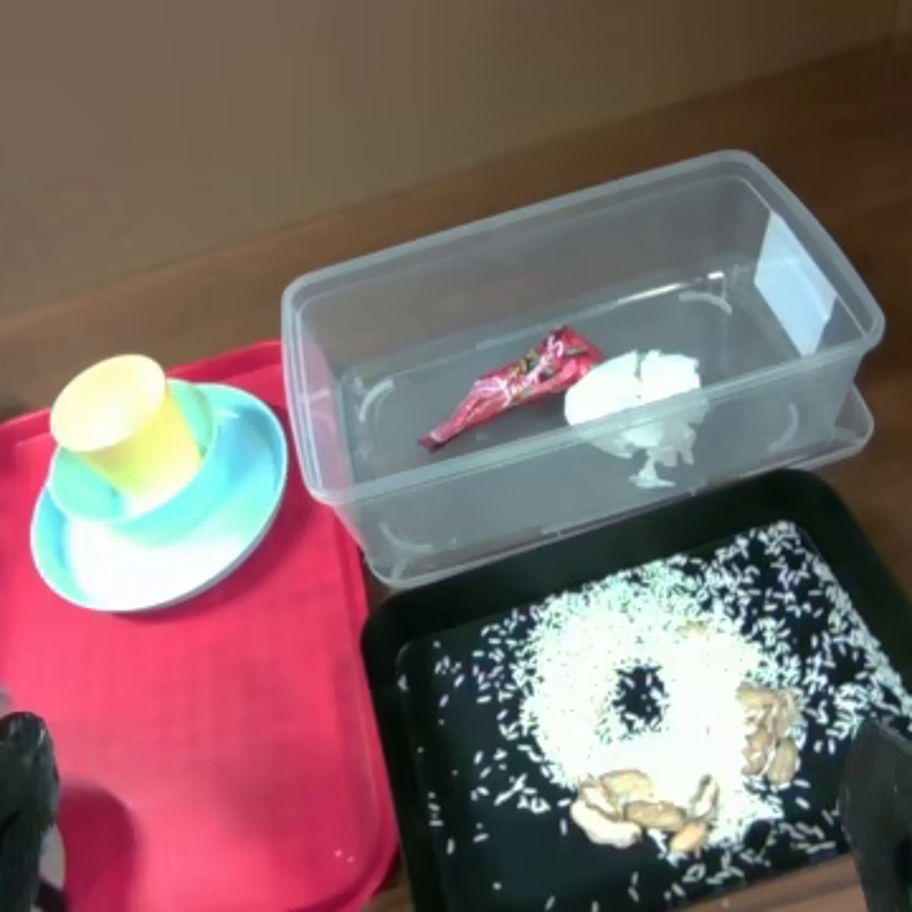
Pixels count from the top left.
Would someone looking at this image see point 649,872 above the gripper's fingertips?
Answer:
no
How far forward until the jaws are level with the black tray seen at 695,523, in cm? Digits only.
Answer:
33.8
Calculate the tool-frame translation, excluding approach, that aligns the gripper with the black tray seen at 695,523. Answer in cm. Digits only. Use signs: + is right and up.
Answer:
13.8, -15.8
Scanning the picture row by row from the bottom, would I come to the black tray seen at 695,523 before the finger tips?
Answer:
no
